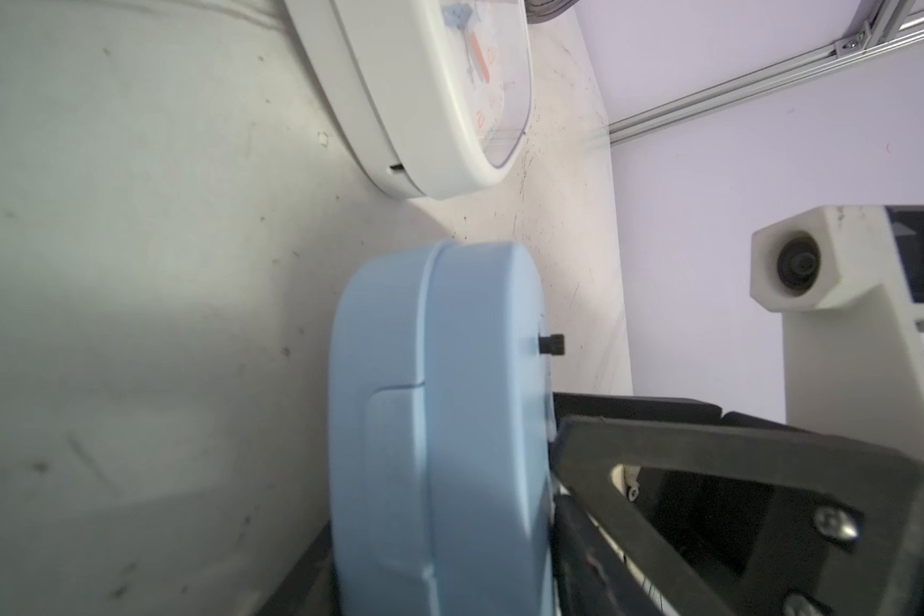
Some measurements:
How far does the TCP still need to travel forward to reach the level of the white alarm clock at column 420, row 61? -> 1.5 in
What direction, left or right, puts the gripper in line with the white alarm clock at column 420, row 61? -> left
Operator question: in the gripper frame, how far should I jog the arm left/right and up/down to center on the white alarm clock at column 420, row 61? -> left: 0.4 in and up: 3.9 in
